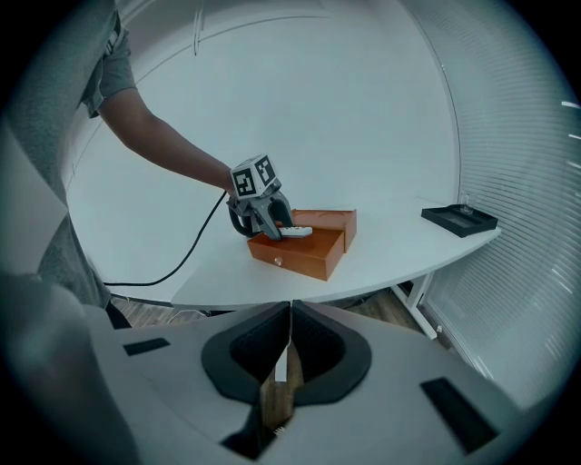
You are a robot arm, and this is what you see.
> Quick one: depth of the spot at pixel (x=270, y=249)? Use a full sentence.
Seen from the camera, the spot at pixel (x=270, y=249) lies at a depth of 325 mm.
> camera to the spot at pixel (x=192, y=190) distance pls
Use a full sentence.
The camera sees the spot at pixel (x=192, y=190) at a depth of 721 mm.
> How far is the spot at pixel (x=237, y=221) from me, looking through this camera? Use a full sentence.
From the viewpoint of this photo, the spot at pixel (x=237, y=221) is 485 mm away.
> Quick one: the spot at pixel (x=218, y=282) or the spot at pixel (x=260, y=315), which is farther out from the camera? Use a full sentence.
Seen from the camera, of the spot at pixel (x=260, y=315) and the spot at pixel (x=218, y=282) the further one is the spot at pixel (x=218, y=282).
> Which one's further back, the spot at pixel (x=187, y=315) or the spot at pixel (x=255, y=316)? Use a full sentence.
Between the spot at pixel (x=187, y=315) and the spot at pixel (x=255, y=316), the greater distance from the camera belongs to the spot at pixel (x=187, y=315).
